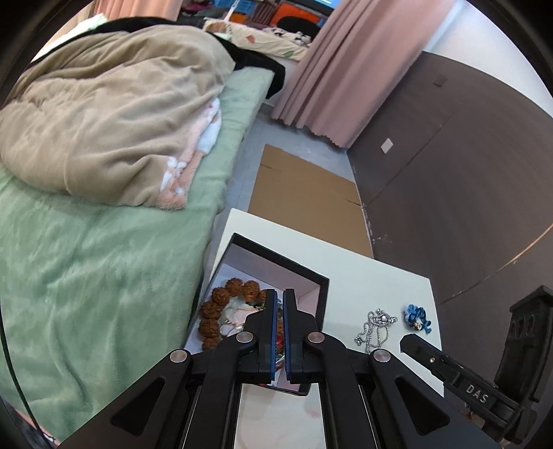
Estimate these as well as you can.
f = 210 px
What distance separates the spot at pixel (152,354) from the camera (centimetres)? roughly 15.4 centimetres
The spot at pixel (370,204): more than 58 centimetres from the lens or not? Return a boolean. true
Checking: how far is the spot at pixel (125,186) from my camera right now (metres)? roughly 0.205 metres
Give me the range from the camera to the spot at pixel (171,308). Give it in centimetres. roughly 18.9 centimetres
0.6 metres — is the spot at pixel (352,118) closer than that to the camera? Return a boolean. false
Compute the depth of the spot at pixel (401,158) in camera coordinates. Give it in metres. roughly 1.026 metres
